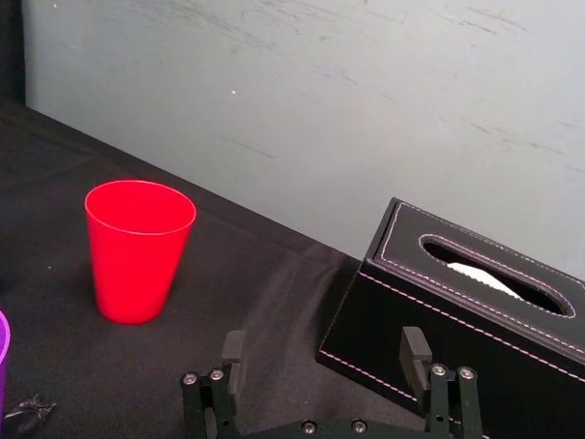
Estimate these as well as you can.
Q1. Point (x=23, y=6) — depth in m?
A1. 0.765 m.

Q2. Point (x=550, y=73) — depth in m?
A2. 0.538 m.

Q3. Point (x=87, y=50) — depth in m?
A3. 0.760 m.

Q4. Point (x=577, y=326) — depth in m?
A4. 0.239 m.

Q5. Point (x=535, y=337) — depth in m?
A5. 0.214 m.

